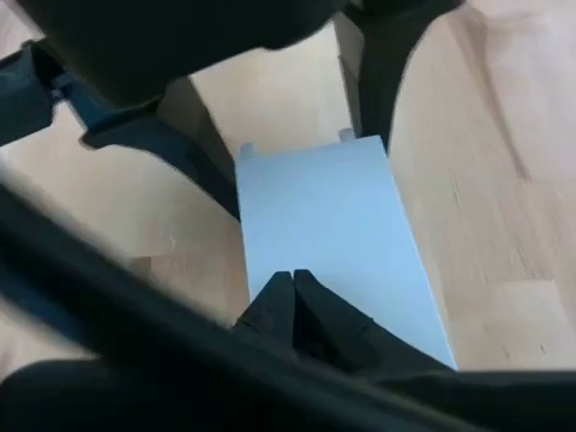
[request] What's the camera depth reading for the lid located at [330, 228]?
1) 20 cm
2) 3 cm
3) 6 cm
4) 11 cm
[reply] 4)
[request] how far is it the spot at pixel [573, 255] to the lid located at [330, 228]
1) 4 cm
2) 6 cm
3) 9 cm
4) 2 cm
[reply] 3)
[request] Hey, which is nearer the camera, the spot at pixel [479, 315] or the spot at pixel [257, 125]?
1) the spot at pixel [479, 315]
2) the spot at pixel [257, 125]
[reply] 1)
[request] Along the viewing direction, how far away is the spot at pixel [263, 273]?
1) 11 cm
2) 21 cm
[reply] 1)
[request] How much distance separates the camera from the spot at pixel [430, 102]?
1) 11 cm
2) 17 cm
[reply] 2)
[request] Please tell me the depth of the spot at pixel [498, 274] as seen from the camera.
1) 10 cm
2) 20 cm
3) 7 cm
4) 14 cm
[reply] 4)
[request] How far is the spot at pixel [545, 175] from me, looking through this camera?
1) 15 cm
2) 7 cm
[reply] 1)
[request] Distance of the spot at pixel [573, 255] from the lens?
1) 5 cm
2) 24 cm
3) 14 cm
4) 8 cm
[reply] 3)
